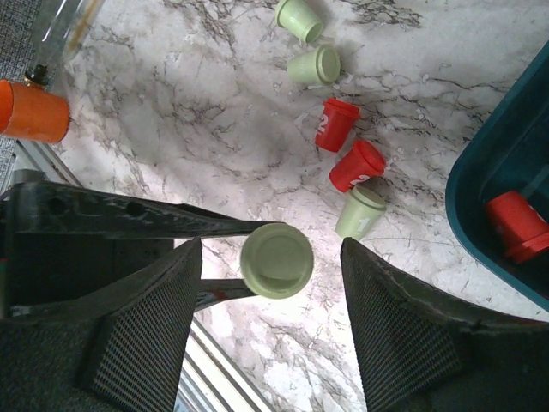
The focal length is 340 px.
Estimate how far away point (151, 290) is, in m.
0.089
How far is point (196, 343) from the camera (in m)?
0.405
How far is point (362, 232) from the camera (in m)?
0.282
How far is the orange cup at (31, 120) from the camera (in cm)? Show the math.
Actual size ~ 8.1 cm
Edge pixels: (29, 139), (36, 88)
Size in the image = sqrt((36 - 29)**2 + (139 - 88)**2) = 51 px
Depth = focal length * actual size / size in the image = 340 * 8.1 / 51 = 54.0 cm
